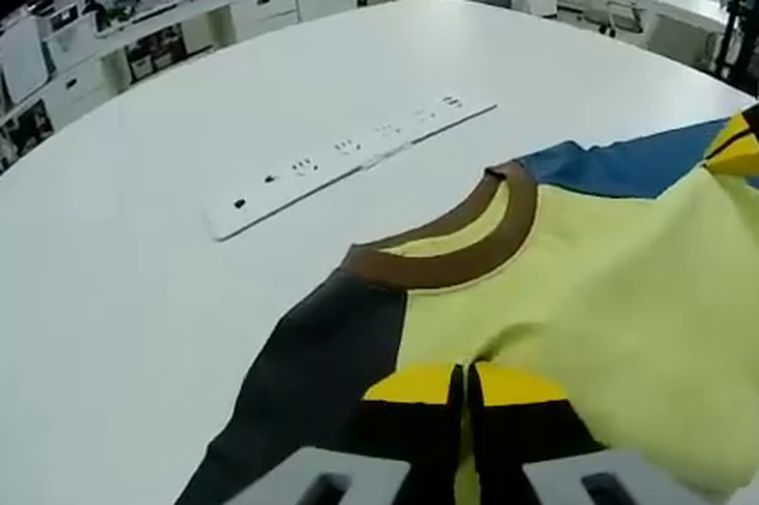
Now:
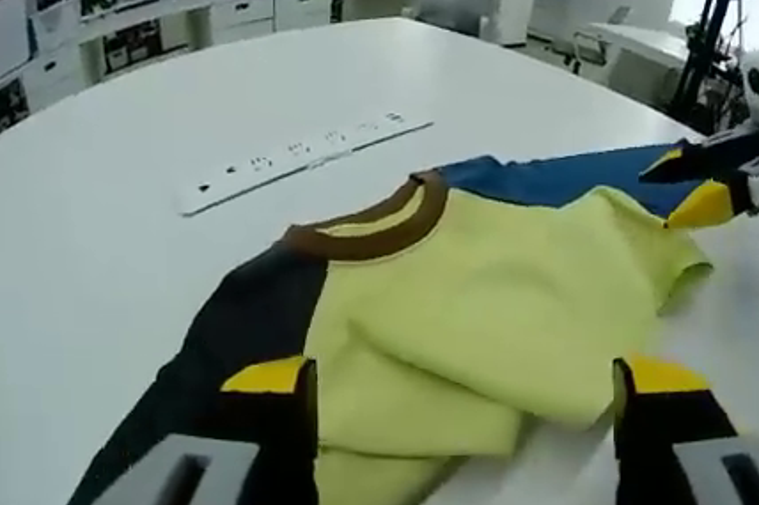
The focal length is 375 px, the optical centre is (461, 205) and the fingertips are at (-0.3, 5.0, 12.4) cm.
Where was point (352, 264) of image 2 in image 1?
[435, 292]
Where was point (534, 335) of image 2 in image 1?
[663, 364]
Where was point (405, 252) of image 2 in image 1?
[498, 271]
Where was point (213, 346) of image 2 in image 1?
[275, 411]
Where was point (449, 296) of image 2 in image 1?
[556, 321]
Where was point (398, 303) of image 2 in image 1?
[497, 336]
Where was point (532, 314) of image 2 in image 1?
[656, 337]
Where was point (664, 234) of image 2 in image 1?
out of view
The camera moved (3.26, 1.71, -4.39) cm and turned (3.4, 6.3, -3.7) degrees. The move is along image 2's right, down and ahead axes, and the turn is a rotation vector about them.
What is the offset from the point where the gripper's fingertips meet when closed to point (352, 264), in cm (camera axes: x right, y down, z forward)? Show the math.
In image 1: (435, 292)
Lens distortion: small
Without the rotation = (435, 292) rotated by (-3.4, -6.3, 3.7) degrees = (386, 314)
Parallax in y = 314 − 264 = 50 px
Pixels from centre = 314 − 205 = 109 px
Depth = (focal length × move down − pixels from centre × move ahead) ÷ parallax = (375 × 1.71 − 109 × (-4.39)) ÷ 50 = (641.25 − (-478.51)) ÷ 50 = 1119.76 ÷ 50 = 22.4 cm
Right of the camera ≈ -6.8 cm
Down from the camera ≈ 3.7 cm
Offset = (right, down, depth) − fingertips = (-6.8, 3.7, 22.4) − (-0.3, 5.0, 12.4) = (-6.5, -1.3, 10.0) cm
Would the fingertips close on that exact spot? no
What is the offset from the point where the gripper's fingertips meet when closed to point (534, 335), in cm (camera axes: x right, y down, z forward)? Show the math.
In image 1: (663, 364)
Lens distortion: too large to triangulate
Estimated depth ≈ 20.3 cm
Right of the camera ≈ 4.2 cm
Down from the camera ≈ 7.5 cm
Offset = (right, down, depth) − fingertips = (4.2, 7.5, 20.3) − (-0.3, 5.0, 12.4) = (4.5, 2.5, 7.9) cm
Would the fingertips close on that exact spot? no
